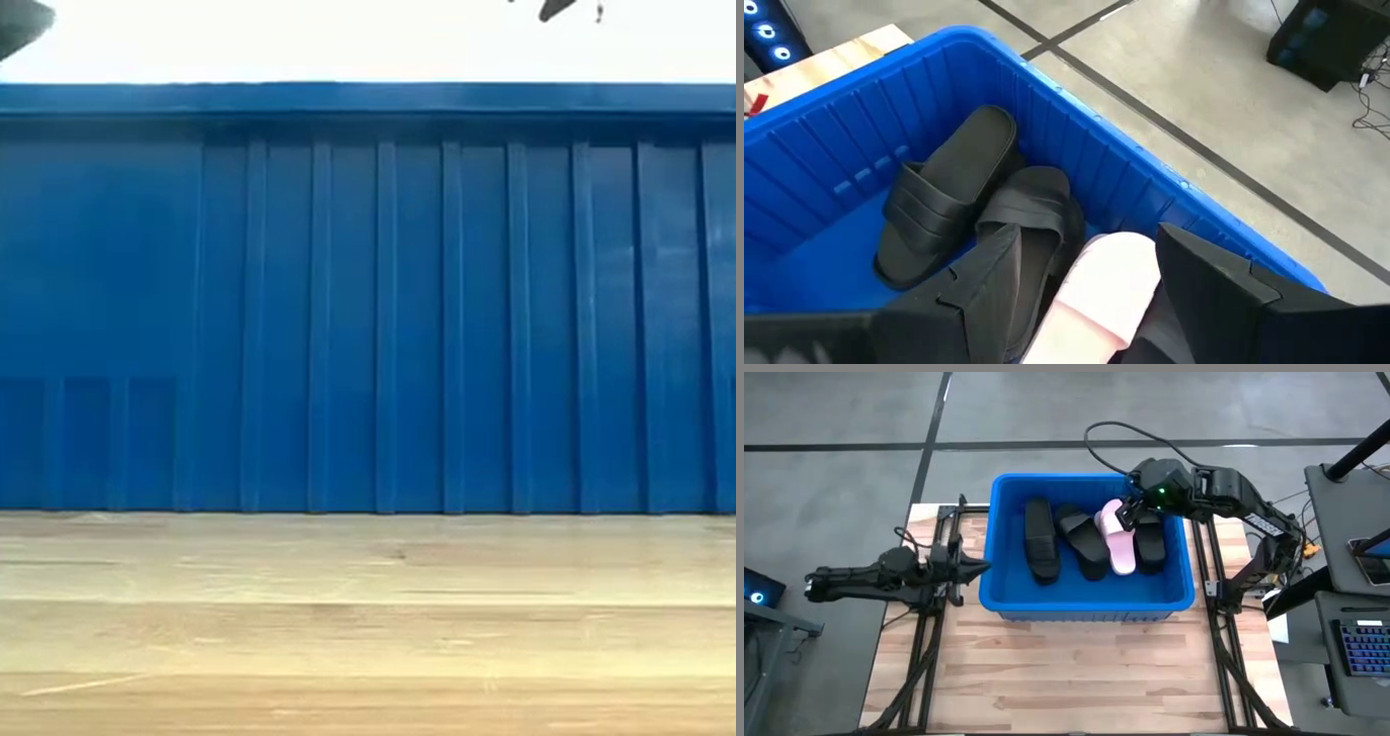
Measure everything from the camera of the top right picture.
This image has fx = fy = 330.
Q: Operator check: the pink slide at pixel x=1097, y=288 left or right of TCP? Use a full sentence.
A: The pink slide at pixel x=1097, y=288 is positioned to the gripper's right.
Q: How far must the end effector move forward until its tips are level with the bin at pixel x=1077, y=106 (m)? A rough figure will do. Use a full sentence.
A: The bin at pixel x=1077, y=106 lies ahead of the gripper tips, along the gripper axis, by 0.31m.
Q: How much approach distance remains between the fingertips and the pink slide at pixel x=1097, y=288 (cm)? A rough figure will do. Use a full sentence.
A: The axial distance from the jaws to the pink slide at pixel x=1097, y=288 is 21cm.
